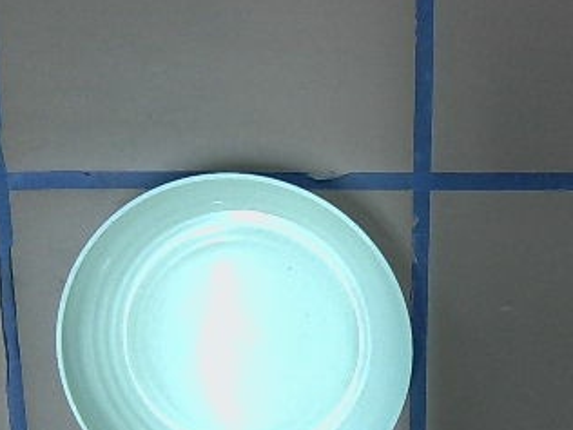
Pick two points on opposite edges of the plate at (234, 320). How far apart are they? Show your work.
Actual size ~ 19.7 cm
Edge pixels: (71, 270), (398, 415)
Size in the image = sqrt((398 - 71)**2 + (415 - 270)**2) = 358 px
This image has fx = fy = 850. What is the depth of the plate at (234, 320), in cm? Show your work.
Depth = focal length * actual size / size in the image = 850 * 19.7 / 358 = 46.8 cm
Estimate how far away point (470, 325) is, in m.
0.49
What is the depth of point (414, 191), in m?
0.48
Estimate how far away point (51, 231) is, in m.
0.48
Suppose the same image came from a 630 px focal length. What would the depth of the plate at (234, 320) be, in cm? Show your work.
Depth = focal length * actual size / size in the image = 630 * 19.7 / 358 = 34.7 cm
